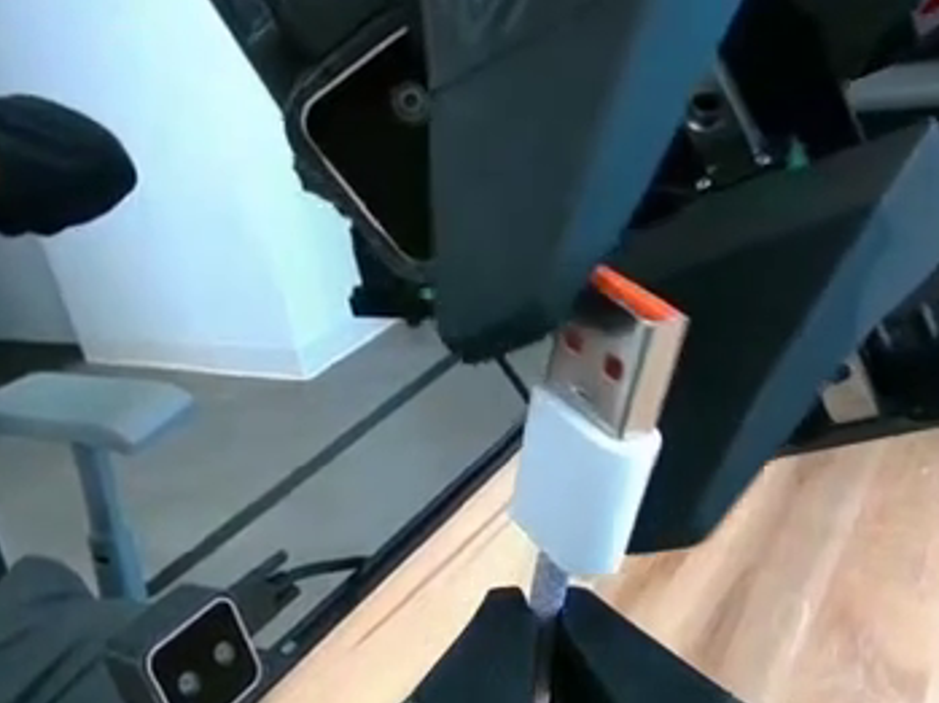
Measured across, the white USB plug at (590,432) comes to 14 mm.
The image puts the white USB plug at (590,432) at a depth of 83 mm.
